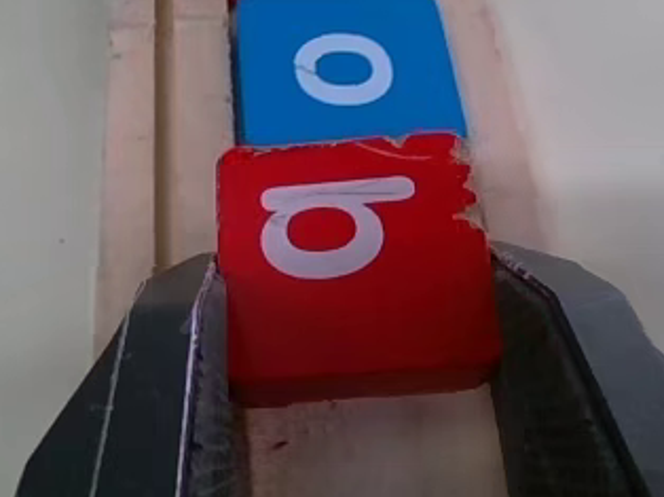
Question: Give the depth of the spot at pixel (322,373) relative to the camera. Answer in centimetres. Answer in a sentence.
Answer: The scene depth at the spot at pixel (322,373) is 8.8 cm.

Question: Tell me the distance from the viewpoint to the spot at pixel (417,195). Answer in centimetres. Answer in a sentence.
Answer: The distance from the camera to the spot at pixel (417,195) comes out to 9.9 cm.

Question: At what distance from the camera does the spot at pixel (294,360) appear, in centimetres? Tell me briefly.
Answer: The spot at pixel (294,360) sits 8.8 cm from the camera.

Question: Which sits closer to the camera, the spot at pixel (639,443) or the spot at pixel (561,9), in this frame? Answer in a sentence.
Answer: In the depth comparison of the spot at pixel (639,443) and the spot at pixel (561,9), the closer one is the spot at pixel (639,443).

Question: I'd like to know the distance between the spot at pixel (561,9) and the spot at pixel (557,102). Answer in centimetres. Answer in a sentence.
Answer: In the real scene, the spot at pixel (561,9) and the spot at pixel (557,102) are separated by 2.0 cm, point to point.

